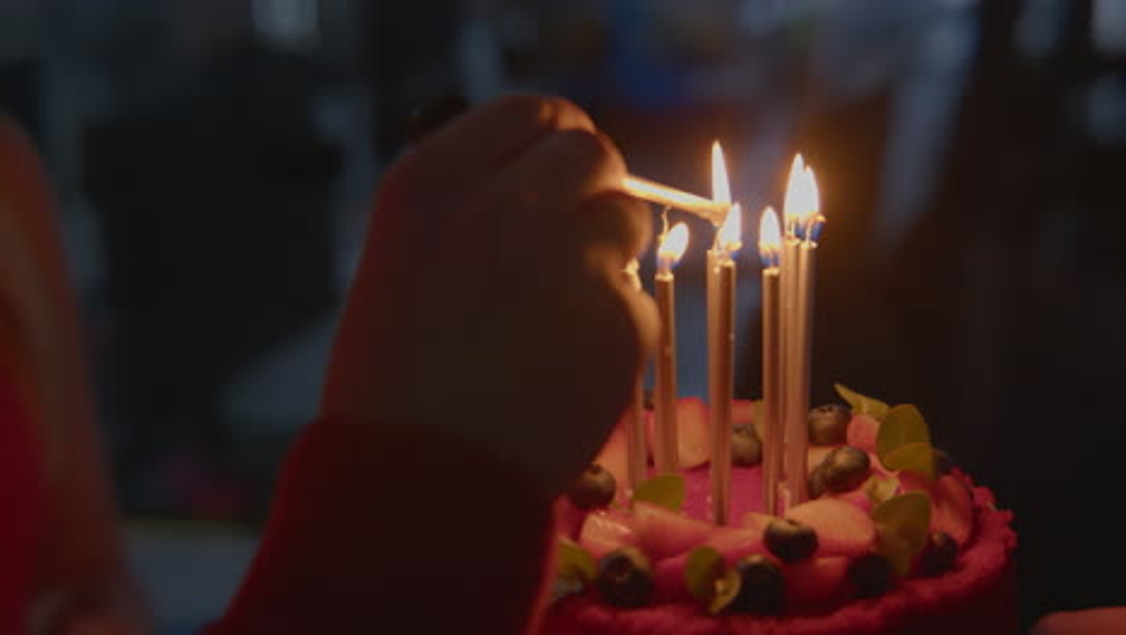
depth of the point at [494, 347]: 43.4 cm
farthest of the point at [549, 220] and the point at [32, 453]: the point at [549, 220]
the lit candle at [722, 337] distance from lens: 50.9 cm
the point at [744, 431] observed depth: 58.9 cm
